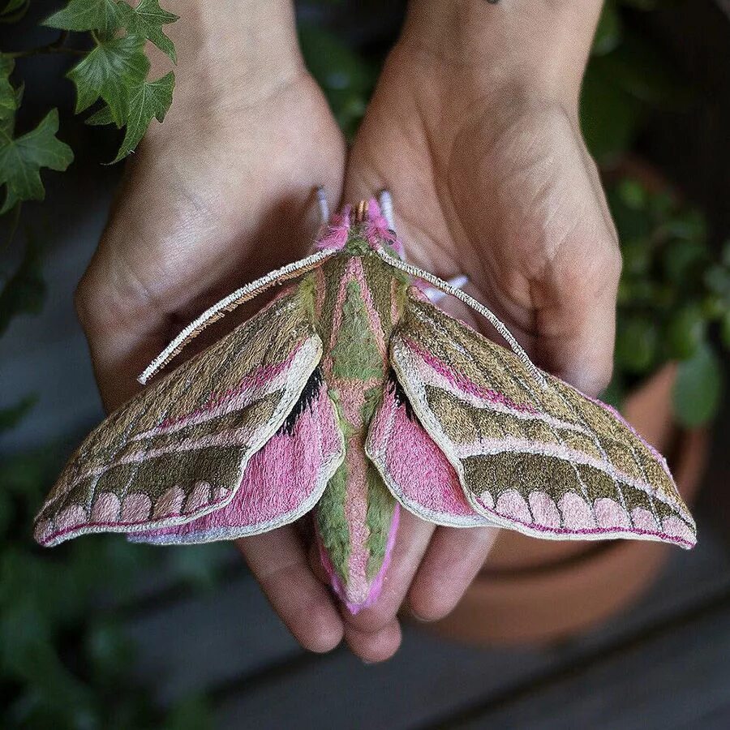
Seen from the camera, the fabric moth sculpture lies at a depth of 421mm.
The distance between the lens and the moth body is 421mm.
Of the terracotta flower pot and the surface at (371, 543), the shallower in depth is the surface at (371, 543).
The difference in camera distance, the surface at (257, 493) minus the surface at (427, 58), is -101mm.
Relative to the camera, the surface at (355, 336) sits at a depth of 422mm.
